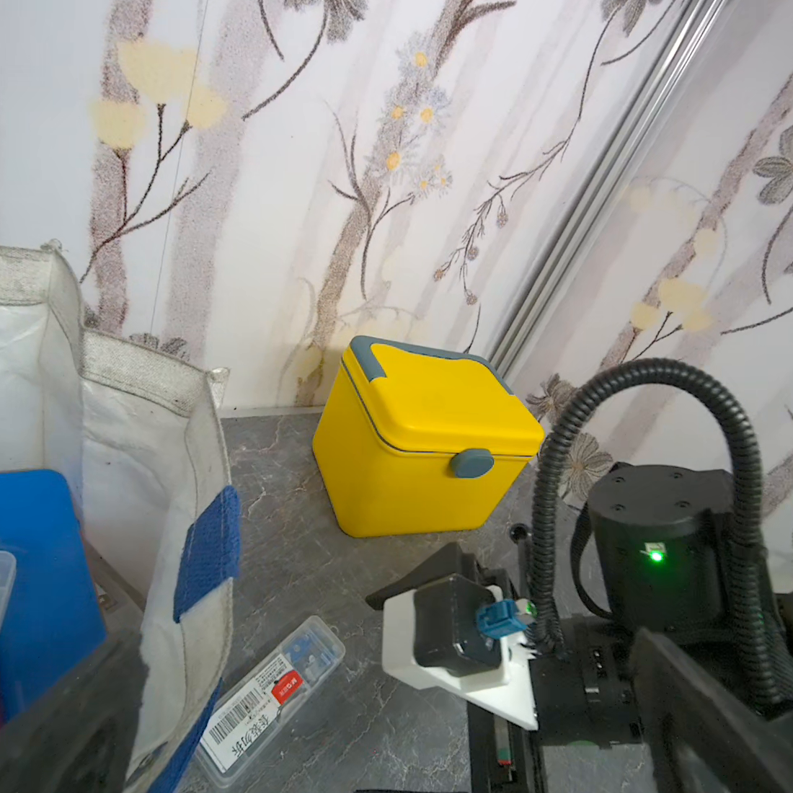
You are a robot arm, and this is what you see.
Measure the blue case at (22, 504) to the yellow box at (426, 441), straight line.
A: 63.6 centimetres
B: 14.2 centimetres
C: 30.0 centimetres
D: 134.9 centimetres
Answer: C
Which one is closer up, the yellow box at (426, 441) or the blue case at (22, 504)?
A: the yellow box
B: the blue case
Answer: B
how wide would u say the yellow box at (426, 441) is
A: 14.6 centimetres
B: 23.1 centimetres
C: 36.5 centimetres
D: 57.7 centimetres
Answer: B
